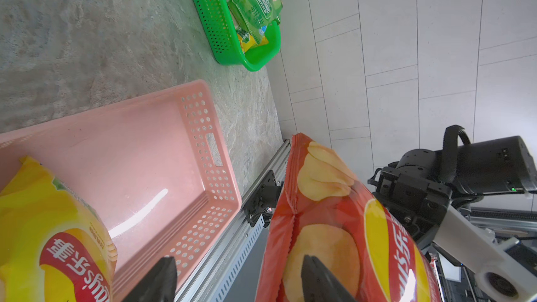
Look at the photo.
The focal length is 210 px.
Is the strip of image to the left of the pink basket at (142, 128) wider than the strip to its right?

no

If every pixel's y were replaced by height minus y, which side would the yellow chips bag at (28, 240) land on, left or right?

left

